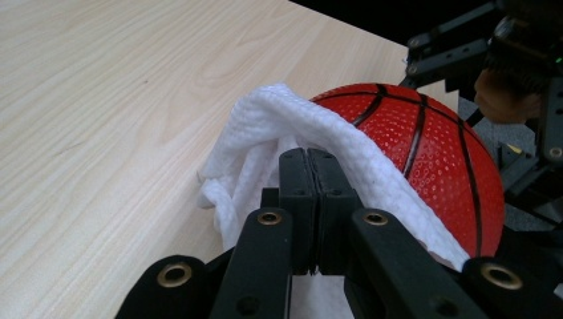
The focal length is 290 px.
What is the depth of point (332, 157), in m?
0.107
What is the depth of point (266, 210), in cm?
7.6
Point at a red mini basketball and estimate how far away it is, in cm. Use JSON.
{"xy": [434, 149], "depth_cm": 11.7}
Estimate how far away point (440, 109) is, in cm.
14.1
